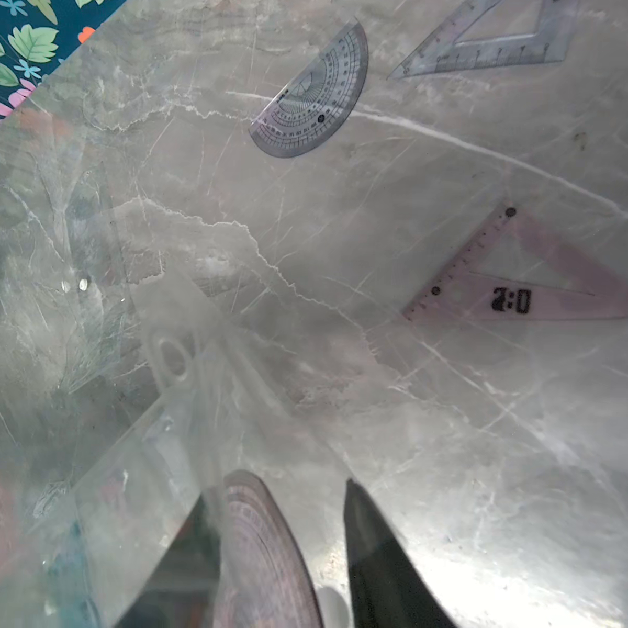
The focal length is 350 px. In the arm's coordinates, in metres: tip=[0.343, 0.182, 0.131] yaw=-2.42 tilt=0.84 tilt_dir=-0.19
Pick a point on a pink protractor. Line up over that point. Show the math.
Pink protractor: at (261, 543)
Spot straight below the gripper: (401, 437)
Gap right in the picture ≈ -0.093 m
Gap up in the picture ≈ -0.073 m
Picture right, in the arm's axes = (cos(yaw), sin(yaw)) = (cos(-2.42), sin(-2.42)) = (-0.751, -0.661)
Picture up, in the arm's axes = (-sin(yaw), cos(yaw)) = (0.661, -0.751)
Move = gap right × picture right + gap up × picture up = -0.093 × (-0.751, -0.661) + (-0.073) × (0.661, -0.751) = (0.022, 0.116) m
Target = tip + move = (0.343, 0.182) + (0.022, 0.116) = (0.365, 0.298) m
Length of the move = √(0.022² + 0.116²) = 0.118 m
Already lined up (within 0.02 m)? 0.118 ≥ 0.02, so no
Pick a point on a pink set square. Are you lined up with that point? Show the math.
Pink set square: at (538, 288)
Spot straight below the gripper: (401, 437)
Gap right in the picture ≈ 0.067 m
Gap up in the picture ≈ 0.070 m
Picture right, in the arm's axes = (cos(yaw), sin(yaw)) = (cos(-2.42), sin(-2.42)) = (-0.751, -0.661)
Picture up, in the arm's axes = (-sin(yaw), cos(yaw)) = (0.661, -0.751)
Move = gap right × picture right + gap up × picture up = 0.067 × (-0.751, -0.661) + 0.070 × (0.661, -0.751) = (-0.004, -0.097) m
Target = tip + move = (0.343, 0.182) + (-0.004, -0.097) = (0.339, 0.085) m
Length of the move = √((-0.004)² + (-0.097)²) = 0.097 m
Lined up (within 0.02 m)? 0.097 ≥ 0.02, so no
